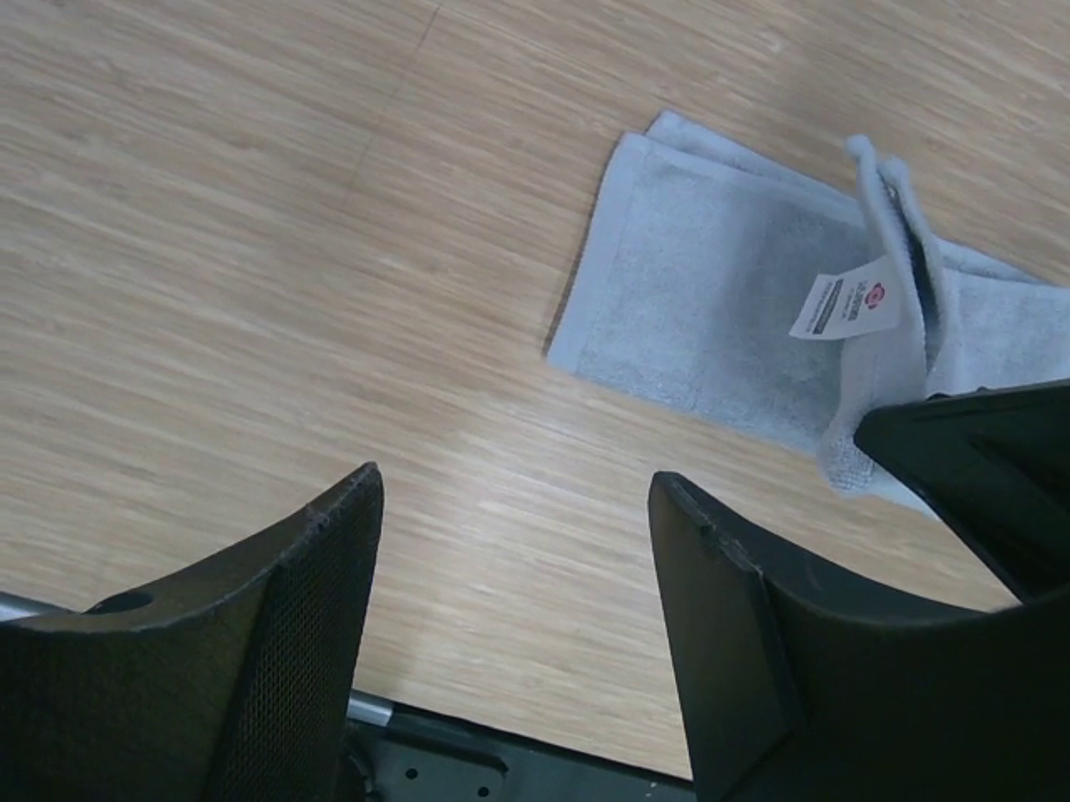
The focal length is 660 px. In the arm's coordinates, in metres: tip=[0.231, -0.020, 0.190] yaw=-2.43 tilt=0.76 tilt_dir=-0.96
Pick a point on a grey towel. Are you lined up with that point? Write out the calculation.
Grey towel: at (711, 241)
Where the gripper would land if lowered vertically: (490, 398)
Offset right in the image ≈ 0.107 m
Offset up in the image ≈ 0.077 m
Image right, in the arm's axes = (cos(yaw), sin(yaw)) = (cos(-2.43), sin(-2.43)) = (-0.757, -0.653)
Image up, in the arm's axes = (-sin(yaw), cos(yaw)) = (0.653, -0.757)
Move = offset right × image right + offset up × image up = 0.107 × (-0.757, -0.653) + 0.077 × (0.653, -0.757) = (-0.031, -0.128) m
Target = tip + move = (0.231, -0.020) + (-0.031, -0.128) = (0.200, -0.148) m
Distance to move = √((-0.031)² + (-0.128)²) = 0.132 m
Lined up (within 0.02 m)? 0.132 ≥ 0.02, so no
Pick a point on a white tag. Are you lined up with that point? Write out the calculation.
White tag: at (860, 301)
Where the gripper would land if lowered vertically: (490, 398)
Offset right in the image ≈ 0.132 m
Offset up in the image ≈ 0.045 m
Image right, in the arm's axes = (cos(yaw), sin(yaw)) = (cos(-2.43), sin(-2.43)) = (-0.757, -0.653)
Image up, in the arm's axes = (-sin(yaw), cos(yaw)) = (0.653, -0.757)
Move = offset right × image right + offset up × image up = 0.132 × (-0.757, -0.653) + 0.045 × (0.653, -0.757) = (-0.071, -0.120) m
Target = tip + move = (0.231, -0.020) + (-0.071, -0.120) = (0.160, -0.140) m
Distance to move = √((-0.071)² + (-0.120)²) = 0.139 m
Lined up (within 0.02 m)? 0.139 ≥ 0.02, so no
